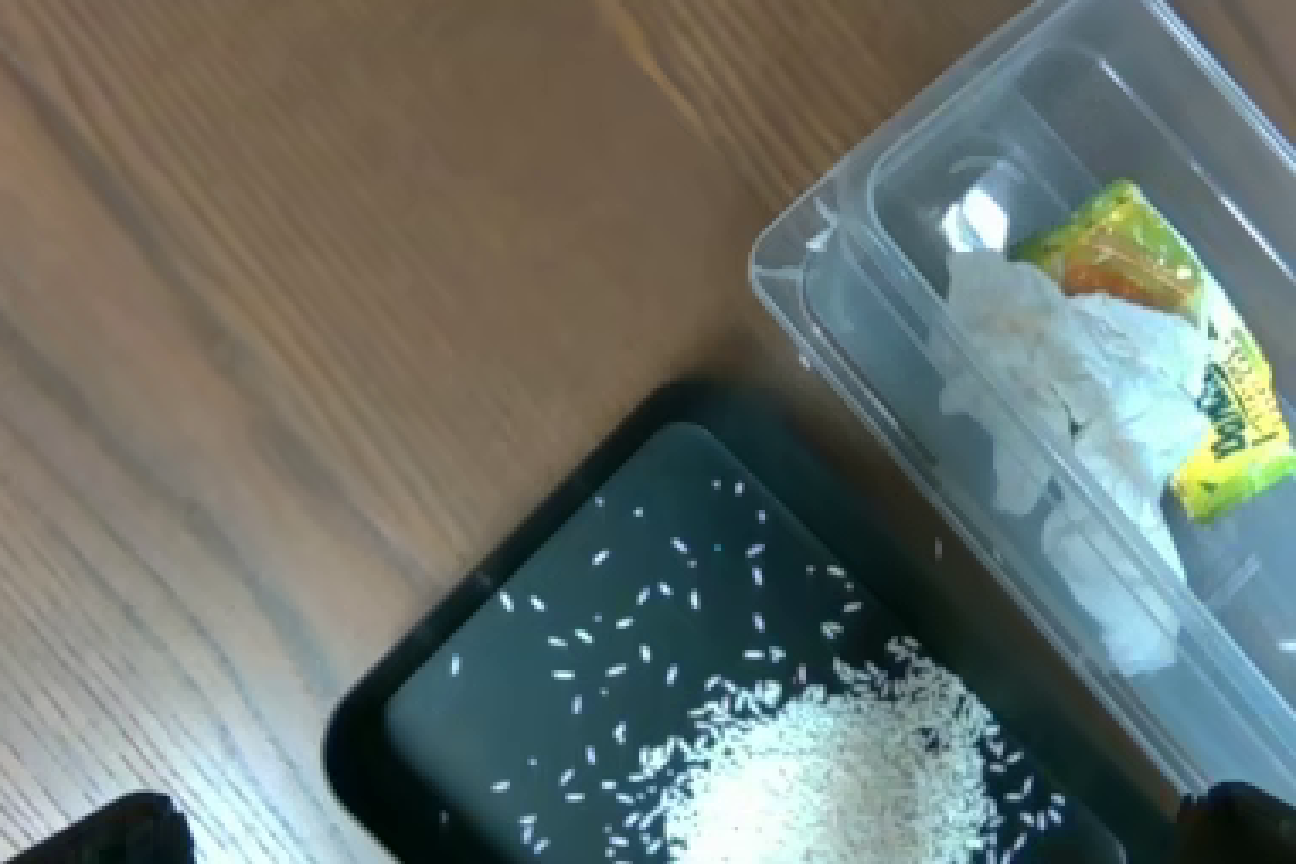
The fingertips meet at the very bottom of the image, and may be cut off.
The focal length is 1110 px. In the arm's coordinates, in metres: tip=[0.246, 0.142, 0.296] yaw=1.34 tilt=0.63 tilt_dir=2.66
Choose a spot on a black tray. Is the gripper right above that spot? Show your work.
Black tray: pixel (447, 729)
Going straight down, the gripper lands at: (518, 677)
Offset right in the image ≈ -0.025 m
Offset up in the image ≈ -0.018 m
Image right, in the arm's axes = (cos(yaw), sin(yaw)) = (cos(1.34), sin(1.34)) = (0.229, 0.973)
Image up, in the arm's axes = (-sin(yaw), cos(yaw)) = (-0.973, 0.229)
Move = offset right × image right + offset up × image up = -0.025 × (0.229, 0.973) + (-0.018) × (-0.973, 0.229) = (0.012, -0.028) m
New position = tip + move = (0.246, 0.142) + (0.012, -0.028) = (0.258, 0.114) m
Distance to move = √(0.012² + (-0.028)²) = 0.030 m
Lined up (within 0.02 m)? 0.030 ≥ 0.02, so no
